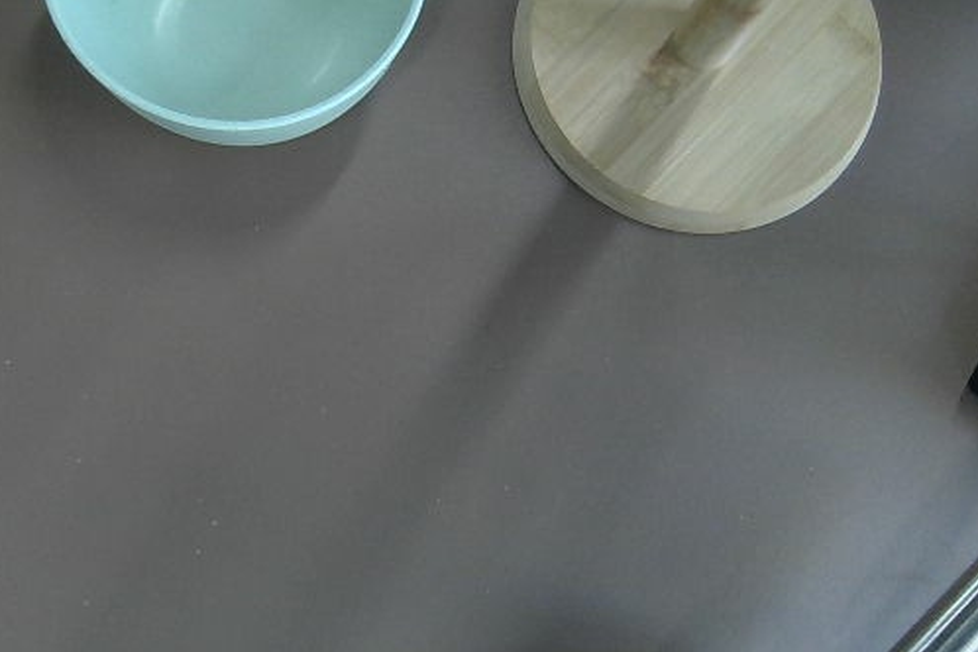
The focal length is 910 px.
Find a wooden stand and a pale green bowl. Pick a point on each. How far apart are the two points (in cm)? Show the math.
Wooden stand: pixel (702, 69), depth ≈ 35.9 cm
Pale green bowl: pixel (242, 40), depth ≈ 36.0 cm
Gap across the image ≈ 18.2 cm
Depth gap = 36.0 − 35.9 = 0.1 cm
Total distance = √(gap across the image² + depth gap²) = √(18.2² + 0.1²) = 18.2 cm
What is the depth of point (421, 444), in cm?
34.6
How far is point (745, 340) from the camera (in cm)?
35.7
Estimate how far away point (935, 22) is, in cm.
38.2
